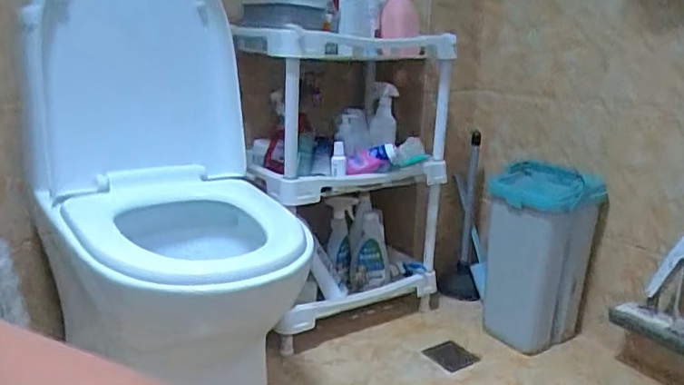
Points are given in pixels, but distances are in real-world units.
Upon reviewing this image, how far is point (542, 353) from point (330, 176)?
635 mm

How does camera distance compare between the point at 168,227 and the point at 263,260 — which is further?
the point at 168,227

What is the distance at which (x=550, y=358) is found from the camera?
1.274m

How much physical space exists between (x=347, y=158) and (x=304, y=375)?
0.471 metres

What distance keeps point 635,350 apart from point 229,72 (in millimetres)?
1006

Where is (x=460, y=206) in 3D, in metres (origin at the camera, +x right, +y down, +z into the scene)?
(0.338, 0.040, 1.618)

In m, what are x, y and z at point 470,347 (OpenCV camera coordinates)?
(0.304, 0.366, 1.341)

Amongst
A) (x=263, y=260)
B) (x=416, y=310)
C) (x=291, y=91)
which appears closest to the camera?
(x=263, y=260)

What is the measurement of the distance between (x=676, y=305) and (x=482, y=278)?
1.468 feet

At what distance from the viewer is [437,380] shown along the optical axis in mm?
1182

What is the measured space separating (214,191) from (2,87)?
17.46 inches

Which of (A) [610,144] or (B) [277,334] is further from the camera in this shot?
(A) [610,144]

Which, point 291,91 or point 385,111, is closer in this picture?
point 291,91

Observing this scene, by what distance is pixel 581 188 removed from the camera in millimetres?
1199

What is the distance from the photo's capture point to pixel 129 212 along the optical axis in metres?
1.069

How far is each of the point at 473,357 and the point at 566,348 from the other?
212 mm

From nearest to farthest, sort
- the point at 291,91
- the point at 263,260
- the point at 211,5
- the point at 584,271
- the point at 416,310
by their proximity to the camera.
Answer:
the point at 263,260, the point at 211,5, the point at 291,91, the point at 584,271, the point at 416,310

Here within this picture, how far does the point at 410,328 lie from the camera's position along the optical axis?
138.7cm

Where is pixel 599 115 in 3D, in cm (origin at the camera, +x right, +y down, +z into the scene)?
(58.6, -17.5, 129.2)

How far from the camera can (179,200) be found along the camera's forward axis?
1031mm

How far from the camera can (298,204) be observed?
3.817 ft

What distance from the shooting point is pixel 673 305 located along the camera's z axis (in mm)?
1146

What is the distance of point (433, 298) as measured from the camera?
1.488 meters
